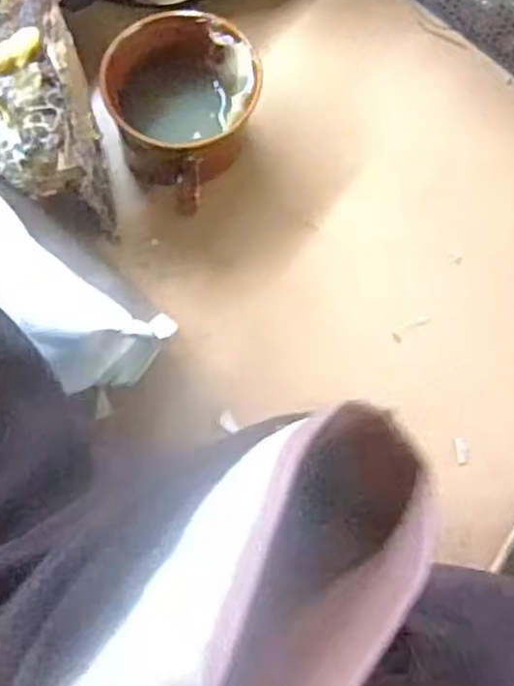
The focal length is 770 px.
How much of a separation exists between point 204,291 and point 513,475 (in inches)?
7.27

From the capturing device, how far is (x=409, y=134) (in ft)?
1.582

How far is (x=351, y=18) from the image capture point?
0.499 m

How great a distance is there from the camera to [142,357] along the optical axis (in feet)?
1.381

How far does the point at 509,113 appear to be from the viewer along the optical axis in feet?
1.606

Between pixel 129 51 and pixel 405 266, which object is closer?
pixel 129 51

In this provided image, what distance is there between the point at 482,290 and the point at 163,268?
0.181 m

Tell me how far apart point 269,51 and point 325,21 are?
1.82 inches

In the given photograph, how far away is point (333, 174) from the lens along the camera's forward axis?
0.469 metres

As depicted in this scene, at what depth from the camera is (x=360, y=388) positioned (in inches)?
17.17

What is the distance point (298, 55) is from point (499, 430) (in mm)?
251

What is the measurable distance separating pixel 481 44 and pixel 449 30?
0.023 meters

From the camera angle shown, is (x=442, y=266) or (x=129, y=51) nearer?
(x=129, y=51)

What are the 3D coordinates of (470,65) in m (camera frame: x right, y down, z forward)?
(0.136, -0.180, 0.499)

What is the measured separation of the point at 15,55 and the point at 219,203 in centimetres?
15.6

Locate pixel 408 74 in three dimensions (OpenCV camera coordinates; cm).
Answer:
(9.7, -17.4, 49.4)

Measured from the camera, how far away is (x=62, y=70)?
1.131ft

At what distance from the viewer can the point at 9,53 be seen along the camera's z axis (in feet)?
1.166

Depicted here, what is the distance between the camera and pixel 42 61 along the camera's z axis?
0.356 m

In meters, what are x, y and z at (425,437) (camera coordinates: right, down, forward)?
(0.084, 0.045, 0.426)
